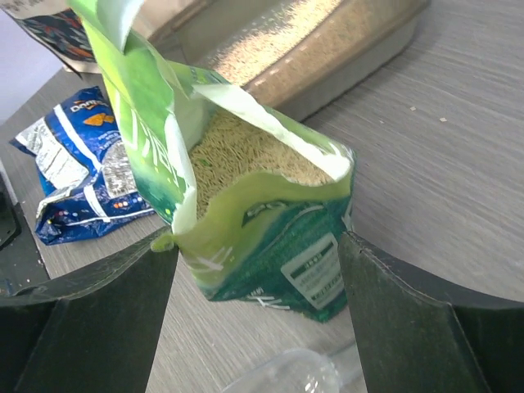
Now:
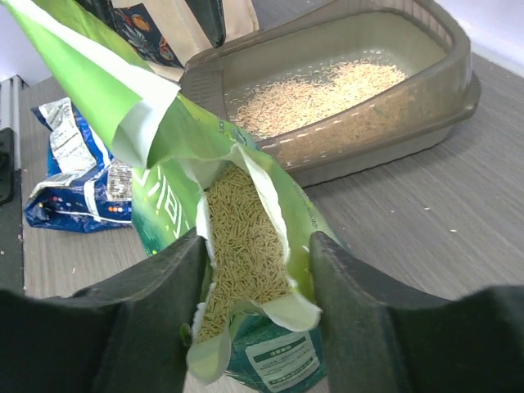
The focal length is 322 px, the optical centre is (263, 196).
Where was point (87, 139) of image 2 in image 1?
[72, 151]
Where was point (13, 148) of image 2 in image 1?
[5, 187]
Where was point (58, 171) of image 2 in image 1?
[55, 189]
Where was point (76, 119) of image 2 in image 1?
[56, 136]
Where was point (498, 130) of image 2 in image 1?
[460, 15]
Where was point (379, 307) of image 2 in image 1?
on the gripper
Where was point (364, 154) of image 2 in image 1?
[338, 73]
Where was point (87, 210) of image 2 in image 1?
[94, 215]
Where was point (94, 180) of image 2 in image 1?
[92, 184]
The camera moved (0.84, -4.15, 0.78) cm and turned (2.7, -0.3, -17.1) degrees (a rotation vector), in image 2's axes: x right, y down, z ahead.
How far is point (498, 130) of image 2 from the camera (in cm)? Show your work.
Same point in image 1: (460, 15)
Lens distortion: small
Without the rotation = (460, 15) rotated by (-2.7, 0.3, 17.1) degrees = (500, 98)
Shift in y = 98 - 130 = -32 px
Pixels from centre = 98 - 196 = -98 px
Depth = (focal length · move down - pixels from centre · move ahead) / shift = (322 · (-4.15) - (-98) · 0.78) / (-32) = (-1336.3 - (-76.44)) / (-32) = -1259.86 / (-32) = 39.4 cm
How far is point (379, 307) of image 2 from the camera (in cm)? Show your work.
Same point in image 1: it moves with the camera, so can't triangulate
Depth by eye ≈ 6.3 cm
